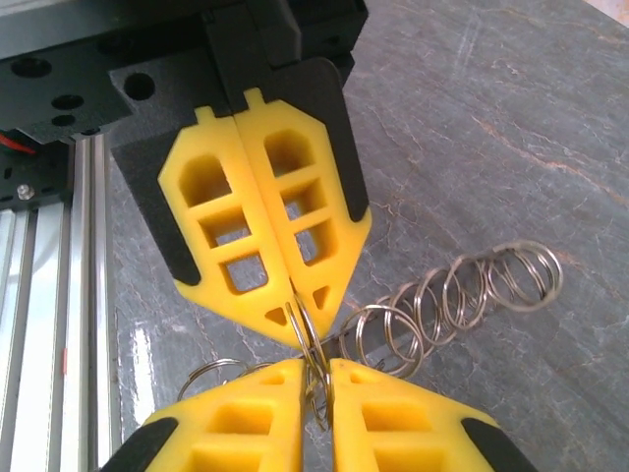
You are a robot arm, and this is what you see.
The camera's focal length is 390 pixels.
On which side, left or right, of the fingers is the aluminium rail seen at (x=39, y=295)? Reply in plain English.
Should be left.

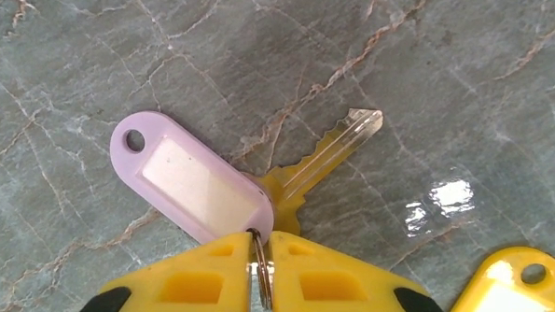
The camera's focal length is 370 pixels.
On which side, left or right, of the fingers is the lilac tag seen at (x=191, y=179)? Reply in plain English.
Should be left.

